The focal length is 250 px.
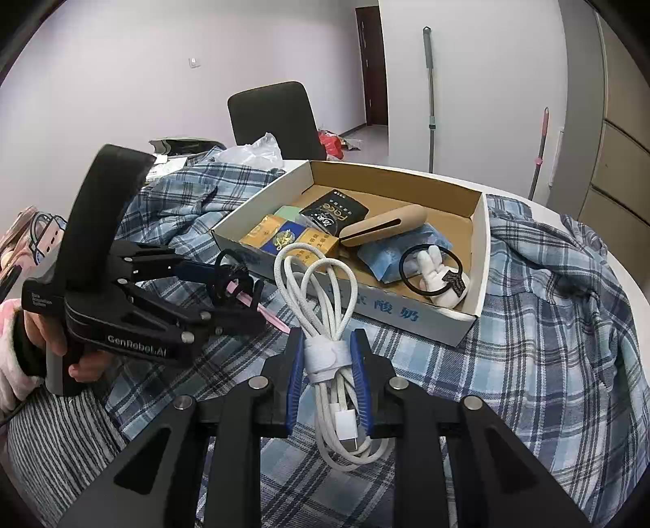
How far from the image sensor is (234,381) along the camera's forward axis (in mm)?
155

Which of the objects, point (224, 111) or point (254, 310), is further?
point (224, 111)

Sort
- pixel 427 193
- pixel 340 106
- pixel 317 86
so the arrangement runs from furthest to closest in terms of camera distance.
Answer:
1. pixel 340 106
2. pixel 317 86
3. pixel 427 193

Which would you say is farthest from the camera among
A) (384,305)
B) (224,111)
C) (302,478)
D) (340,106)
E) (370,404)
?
(340,106)

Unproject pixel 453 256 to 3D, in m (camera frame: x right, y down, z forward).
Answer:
(0.110, -0.013, 0.191)

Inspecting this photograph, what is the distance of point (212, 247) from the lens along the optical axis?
10.83 inches

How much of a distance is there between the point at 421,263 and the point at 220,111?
200.2cm

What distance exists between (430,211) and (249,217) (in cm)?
21.2

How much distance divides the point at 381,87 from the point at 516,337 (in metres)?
4.099

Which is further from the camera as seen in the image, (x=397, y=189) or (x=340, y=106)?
(x=340, y=106)

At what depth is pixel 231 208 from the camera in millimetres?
314

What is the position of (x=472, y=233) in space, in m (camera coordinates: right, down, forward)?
(0.165, -0.042, 0.240)

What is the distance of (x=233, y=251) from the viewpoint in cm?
21.7

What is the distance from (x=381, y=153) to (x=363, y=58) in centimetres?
197.4

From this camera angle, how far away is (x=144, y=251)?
0.172 metres

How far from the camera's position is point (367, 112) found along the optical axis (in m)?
3.408

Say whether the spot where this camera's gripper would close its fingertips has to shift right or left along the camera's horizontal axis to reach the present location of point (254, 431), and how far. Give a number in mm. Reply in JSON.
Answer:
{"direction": "left", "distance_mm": 21}

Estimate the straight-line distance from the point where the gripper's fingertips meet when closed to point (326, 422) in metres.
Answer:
0.044

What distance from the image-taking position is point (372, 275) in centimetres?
21.6

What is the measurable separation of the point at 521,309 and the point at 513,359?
0.050 meters

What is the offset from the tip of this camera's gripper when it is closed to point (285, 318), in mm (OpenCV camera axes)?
(-31, 1, 63)

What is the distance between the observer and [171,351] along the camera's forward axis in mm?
104

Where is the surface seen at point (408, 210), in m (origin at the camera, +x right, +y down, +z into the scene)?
(0.066, -0.047, 0.183)

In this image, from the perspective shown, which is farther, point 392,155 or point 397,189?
point 392,155

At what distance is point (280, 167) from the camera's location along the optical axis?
0.447 meters

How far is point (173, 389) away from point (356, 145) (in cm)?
314.8

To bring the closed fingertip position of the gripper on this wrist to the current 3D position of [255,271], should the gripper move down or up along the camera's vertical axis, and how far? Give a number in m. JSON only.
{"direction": "up", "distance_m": 0.037}
